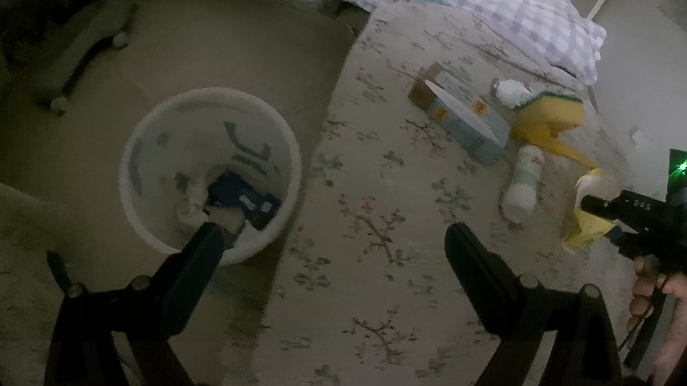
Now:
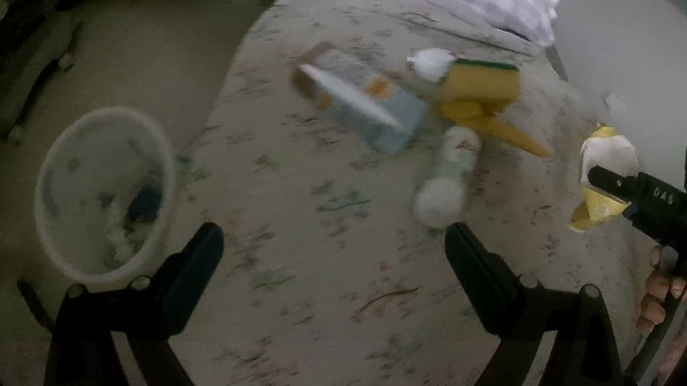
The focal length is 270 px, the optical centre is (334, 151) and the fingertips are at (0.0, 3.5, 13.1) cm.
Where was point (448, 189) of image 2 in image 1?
[528, 194]
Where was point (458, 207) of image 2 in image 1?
[531, 210]
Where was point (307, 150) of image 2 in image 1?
[425, 152]
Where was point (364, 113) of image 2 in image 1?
[472, 127]
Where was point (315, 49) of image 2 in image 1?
[432, 68]
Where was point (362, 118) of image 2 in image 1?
[470, 131]
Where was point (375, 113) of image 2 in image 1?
[479, 128]
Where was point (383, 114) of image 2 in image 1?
[485, 130]
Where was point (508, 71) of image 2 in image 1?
[577, 104]
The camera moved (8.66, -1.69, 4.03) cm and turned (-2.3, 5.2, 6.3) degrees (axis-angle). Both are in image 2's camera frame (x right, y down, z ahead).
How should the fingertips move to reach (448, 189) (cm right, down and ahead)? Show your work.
Same point in image 1: (528, 194)
Lens distortion: too large to triangulate
Depth by eye ≈ 18.8 cm
Right of the camera ≈ 8.6 cm
Down from the camera ≈ 2.8 cm
From the fingertips = (right, down, depth) − fingertips = (8.6, 2.8, 18.8) − (0.0, 3.5, 13.1) = (8.6, -0.7, 5.7) cm
Between the fingers? no
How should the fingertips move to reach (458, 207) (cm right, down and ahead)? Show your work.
Same point in image 1: (531, 210)
Lens distortion: too large to triangulate
Depth by eye ≈ 18.2 cm
Right of the camera ≈ 9.2 cm
Down from the camera ≈ 4.2 cm
From the fingertips = (right, down, depth) − fingertips = (9.2, 4.2, 18.2) − (0.0, 3.5, 13.1) = (9.2, 0.7, 5.1) cm
Between the fingers? no
